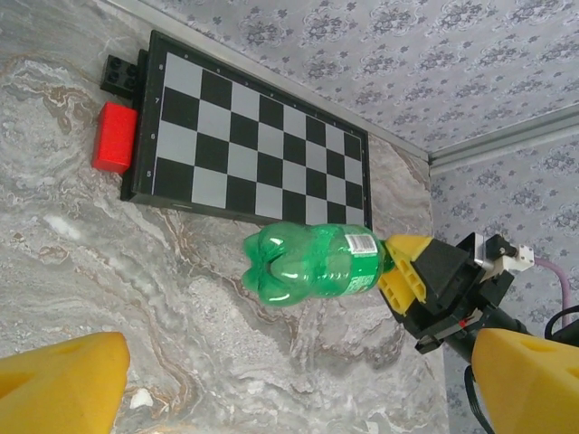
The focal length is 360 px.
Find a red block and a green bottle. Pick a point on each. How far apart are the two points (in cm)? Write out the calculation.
Red block: at (114, 136), depth ~ 33.6 cm
Green bottle: at (317, 266), depth ~ 25.4 cm
Gap in the image plane ~ 21.9 cm
Depth gap = 33.6 - 25.4 = 8.2 cm
Straight-line distance = sqrt(gap in the image plane**2 + depth gap**2) = sqrt(21.9**2 + 8.2**2) = 23.4 cm
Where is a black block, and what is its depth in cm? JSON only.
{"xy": [120, 74], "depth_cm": 36.3}
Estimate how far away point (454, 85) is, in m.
0.59
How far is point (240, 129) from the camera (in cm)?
42.3
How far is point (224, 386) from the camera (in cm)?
39.6
